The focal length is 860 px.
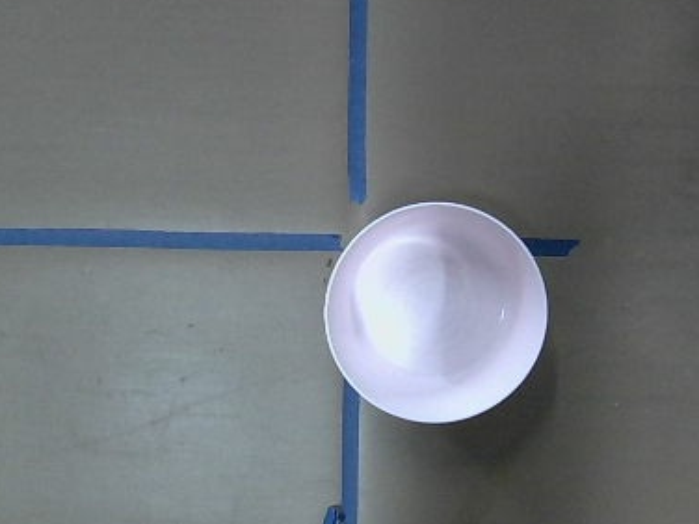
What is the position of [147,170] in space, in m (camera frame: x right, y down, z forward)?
(-0.115, -0.052, 0.504)

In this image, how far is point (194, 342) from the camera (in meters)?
0.511

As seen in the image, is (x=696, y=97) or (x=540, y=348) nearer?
(x=540, y=348)

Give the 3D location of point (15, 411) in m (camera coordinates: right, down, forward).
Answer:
(-0.200, 0.090, 0.520)

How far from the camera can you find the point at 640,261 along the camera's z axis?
19.49 inches

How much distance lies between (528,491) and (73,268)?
302mm

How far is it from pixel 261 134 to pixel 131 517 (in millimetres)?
244

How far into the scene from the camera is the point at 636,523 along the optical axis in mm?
507

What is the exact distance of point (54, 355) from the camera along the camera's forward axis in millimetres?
516

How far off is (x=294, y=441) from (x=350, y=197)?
0.149m

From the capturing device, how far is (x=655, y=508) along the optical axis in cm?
50.6

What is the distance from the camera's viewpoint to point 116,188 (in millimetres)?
506

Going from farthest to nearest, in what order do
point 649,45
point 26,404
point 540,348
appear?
point 26,404 > point 649,45 > point 540,348

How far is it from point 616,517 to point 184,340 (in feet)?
0.923

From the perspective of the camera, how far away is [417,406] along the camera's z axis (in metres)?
0.471

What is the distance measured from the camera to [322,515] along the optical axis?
516 mm

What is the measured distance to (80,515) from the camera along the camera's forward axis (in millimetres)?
523

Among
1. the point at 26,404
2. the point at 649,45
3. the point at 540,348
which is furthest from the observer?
the point at 26,404

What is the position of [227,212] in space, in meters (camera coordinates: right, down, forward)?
(-0.070, -0.028, 0.504)

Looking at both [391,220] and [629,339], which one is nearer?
[391,220]

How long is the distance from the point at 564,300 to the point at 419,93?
5.72 inches

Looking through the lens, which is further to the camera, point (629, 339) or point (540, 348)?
point (629, 339)

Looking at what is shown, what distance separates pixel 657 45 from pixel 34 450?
0.434 meters
